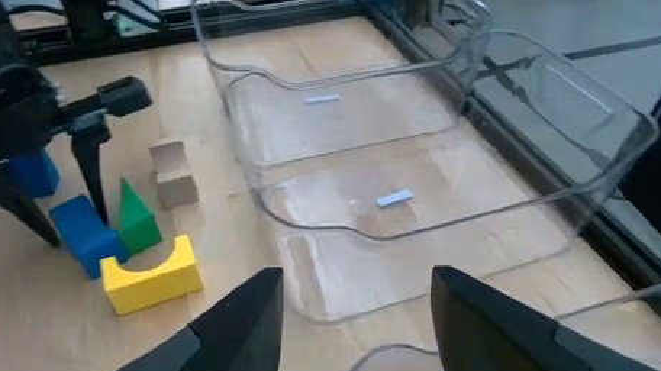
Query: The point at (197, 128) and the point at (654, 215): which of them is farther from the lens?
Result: The point at (654, 215).
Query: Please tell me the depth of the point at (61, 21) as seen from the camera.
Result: 61.3 centimeters.
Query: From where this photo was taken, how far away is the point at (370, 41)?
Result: 61.7 centimeters.
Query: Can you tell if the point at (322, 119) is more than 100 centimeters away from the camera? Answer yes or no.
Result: No.
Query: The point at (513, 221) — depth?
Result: 38.1 centimeters.
